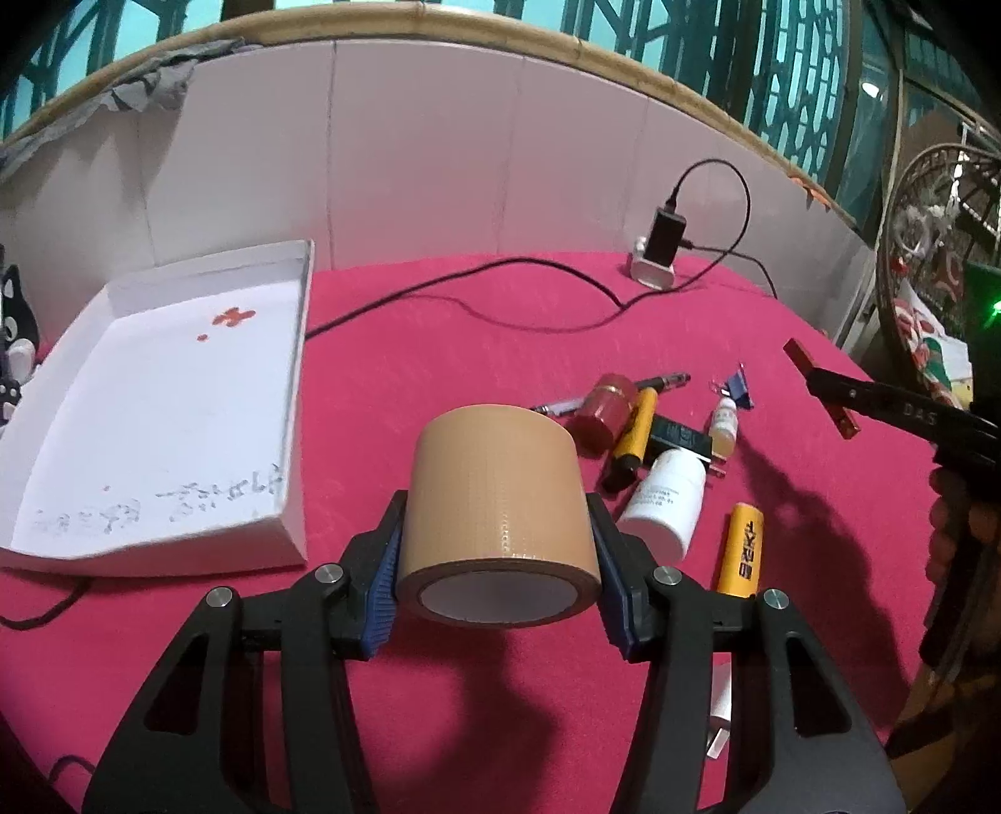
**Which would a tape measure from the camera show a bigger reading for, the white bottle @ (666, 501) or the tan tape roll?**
the white bottle

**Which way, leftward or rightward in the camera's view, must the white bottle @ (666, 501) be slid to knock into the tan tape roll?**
leftward

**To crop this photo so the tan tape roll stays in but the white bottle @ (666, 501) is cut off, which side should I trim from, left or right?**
right

